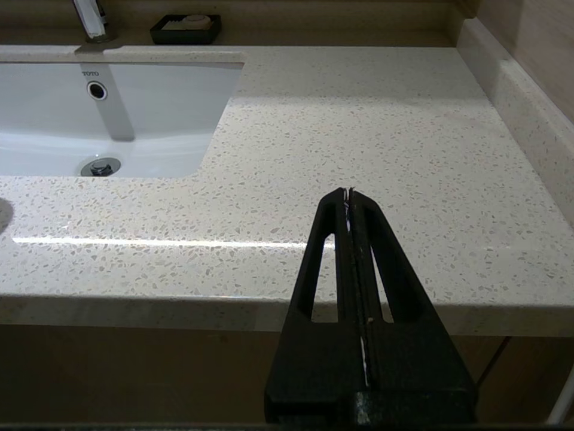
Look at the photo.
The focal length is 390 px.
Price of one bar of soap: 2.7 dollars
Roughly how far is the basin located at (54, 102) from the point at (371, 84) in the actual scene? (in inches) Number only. 17.5
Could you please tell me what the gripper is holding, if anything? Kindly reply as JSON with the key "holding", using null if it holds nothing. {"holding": null}
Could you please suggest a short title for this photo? Gripper at a bathroom sink counter
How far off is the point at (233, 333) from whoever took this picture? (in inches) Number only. 10.5
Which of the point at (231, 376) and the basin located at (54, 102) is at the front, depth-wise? point at (231, 376)
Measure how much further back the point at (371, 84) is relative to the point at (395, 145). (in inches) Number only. 3.6
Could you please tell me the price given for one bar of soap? 2.7 dollars
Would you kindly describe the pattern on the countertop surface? Small speckles on off-white
